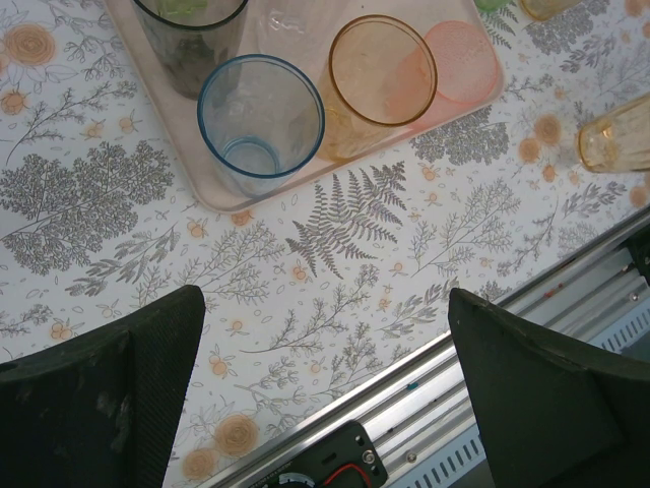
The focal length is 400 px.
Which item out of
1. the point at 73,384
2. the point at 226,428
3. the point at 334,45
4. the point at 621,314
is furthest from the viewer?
the point at 621,314

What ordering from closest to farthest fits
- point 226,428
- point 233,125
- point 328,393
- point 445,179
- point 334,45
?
1. point 334,45
2. point 233,125
3. point 226,428
4. point 328,393
5. point 445,179

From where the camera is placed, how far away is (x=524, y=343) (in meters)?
0.091

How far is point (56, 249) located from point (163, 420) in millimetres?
308

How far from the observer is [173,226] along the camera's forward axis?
1.232 ft

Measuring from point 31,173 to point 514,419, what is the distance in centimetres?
40.9

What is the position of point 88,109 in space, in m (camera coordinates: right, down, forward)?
(-0.215, -0.125, 0.364)

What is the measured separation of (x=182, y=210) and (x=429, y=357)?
29.8 centimetres

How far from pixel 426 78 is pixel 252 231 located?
20.8 centimetres

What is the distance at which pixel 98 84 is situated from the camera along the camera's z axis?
14.48 inches

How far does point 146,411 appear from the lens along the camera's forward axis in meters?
0.102

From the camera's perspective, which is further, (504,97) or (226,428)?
(504,97)

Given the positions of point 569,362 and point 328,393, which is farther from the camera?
point 328,393

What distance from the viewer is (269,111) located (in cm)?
33.1

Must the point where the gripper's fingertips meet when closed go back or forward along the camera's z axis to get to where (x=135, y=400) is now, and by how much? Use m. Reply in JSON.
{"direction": "back", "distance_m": 0.053}

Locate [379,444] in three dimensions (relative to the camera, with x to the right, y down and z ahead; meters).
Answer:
(0.060, 0.207, 0.409)

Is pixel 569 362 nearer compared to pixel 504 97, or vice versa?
pixel 569 362

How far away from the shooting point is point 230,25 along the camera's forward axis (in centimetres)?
26.5

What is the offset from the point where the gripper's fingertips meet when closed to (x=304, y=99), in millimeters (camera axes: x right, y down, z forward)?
(-13, -122, 132)

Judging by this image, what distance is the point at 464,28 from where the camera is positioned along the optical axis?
464 millimetres

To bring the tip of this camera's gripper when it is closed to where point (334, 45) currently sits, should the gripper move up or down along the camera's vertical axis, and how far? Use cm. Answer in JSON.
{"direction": "up", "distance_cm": 15.7}

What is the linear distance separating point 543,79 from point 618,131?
10.9 cm

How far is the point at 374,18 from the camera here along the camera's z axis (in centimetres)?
28.3

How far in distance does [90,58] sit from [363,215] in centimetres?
30.1

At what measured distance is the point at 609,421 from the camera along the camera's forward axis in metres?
0.065

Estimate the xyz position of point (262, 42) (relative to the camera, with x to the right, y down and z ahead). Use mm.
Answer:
(-60, -207, 404)

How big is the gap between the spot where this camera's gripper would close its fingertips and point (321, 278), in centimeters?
25.8
